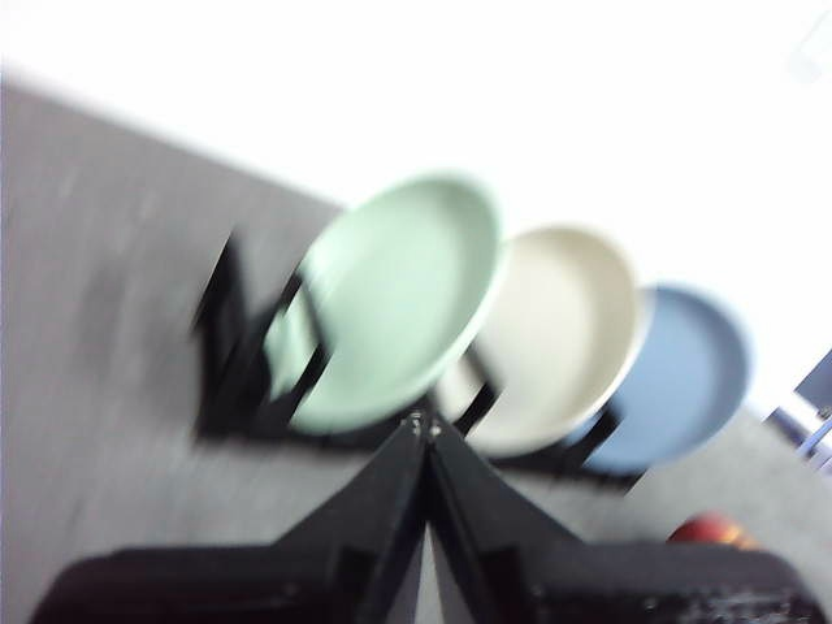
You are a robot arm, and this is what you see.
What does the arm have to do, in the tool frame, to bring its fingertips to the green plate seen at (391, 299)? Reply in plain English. Shift 24mm left, 64mm down and 275mm forward.
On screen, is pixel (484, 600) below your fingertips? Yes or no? Yes.
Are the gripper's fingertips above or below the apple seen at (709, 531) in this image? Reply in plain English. The gripper's fingertips appear above the apple seen at (709, 531) in the image.
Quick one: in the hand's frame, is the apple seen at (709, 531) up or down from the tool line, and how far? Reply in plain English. Move the gripper 238mm down.
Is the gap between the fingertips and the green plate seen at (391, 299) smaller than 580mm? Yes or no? yes
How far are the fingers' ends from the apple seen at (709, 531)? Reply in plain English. It's 402mm.
